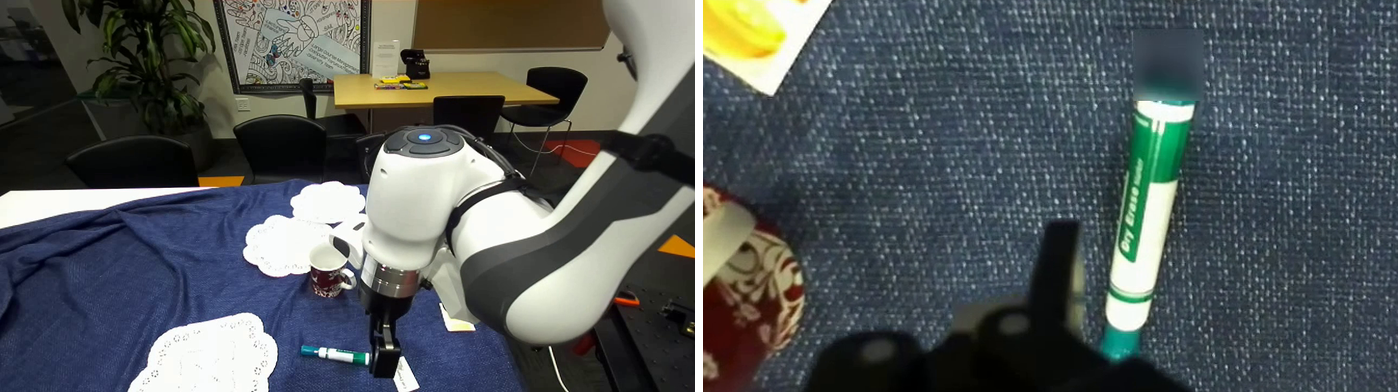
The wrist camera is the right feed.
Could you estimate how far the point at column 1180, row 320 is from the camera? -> 31 cm
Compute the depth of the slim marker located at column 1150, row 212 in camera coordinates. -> 27 cm
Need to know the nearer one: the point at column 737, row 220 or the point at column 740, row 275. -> the point at column 737, row 220
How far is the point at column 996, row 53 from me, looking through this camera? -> 26 cm
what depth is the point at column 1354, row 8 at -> 25 cm
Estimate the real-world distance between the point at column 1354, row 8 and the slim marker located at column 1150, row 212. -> 10 cm
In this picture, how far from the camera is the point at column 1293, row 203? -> 28 cm
